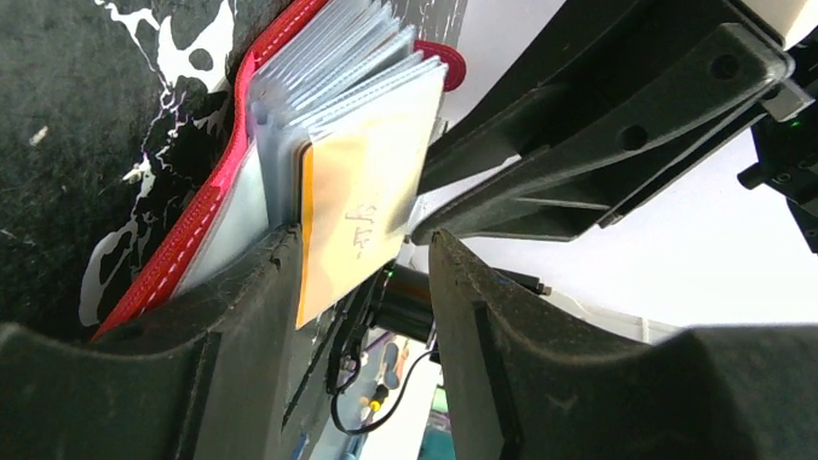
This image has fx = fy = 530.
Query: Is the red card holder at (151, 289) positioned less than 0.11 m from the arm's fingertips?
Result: Yes.
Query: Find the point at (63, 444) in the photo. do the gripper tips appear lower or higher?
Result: Higher.
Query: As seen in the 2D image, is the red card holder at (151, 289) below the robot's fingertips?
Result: Yes.
